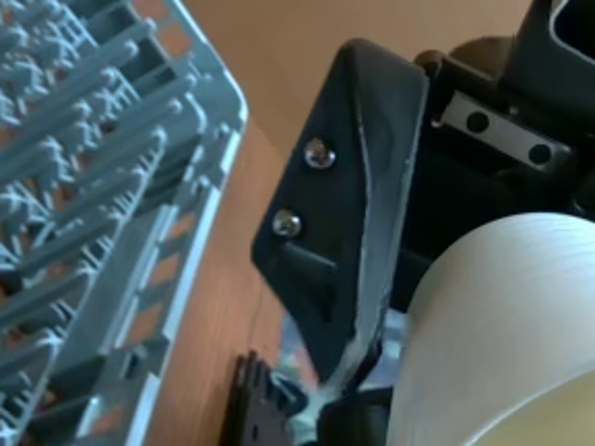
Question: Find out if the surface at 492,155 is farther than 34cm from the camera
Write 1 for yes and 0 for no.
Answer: 0

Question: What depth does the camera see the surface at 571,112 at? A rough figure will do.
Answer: approx. 17cm

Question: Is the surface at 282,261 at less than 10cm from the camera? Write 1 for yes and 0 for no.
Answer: 0

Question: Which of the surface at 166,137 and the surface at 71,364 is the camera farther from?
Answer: the surface at 166,137

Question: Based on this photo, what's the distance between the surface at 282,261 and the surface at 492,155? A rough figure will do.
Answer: approx. 7cm

